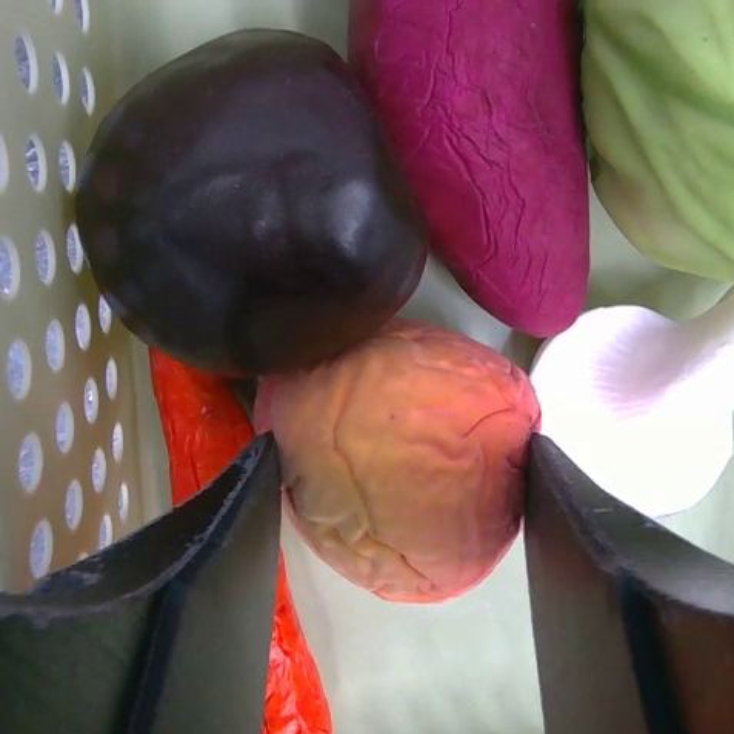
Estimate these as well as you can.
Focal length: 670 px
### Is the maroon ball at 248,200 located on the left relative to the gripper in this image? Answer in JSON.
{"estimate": true}

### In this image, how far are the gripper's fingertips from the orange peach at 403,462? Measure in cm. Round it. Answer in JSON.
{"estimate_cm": 2}

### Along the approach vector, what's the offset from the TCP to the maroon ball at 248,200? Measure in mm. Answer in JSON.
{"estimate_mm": 10}

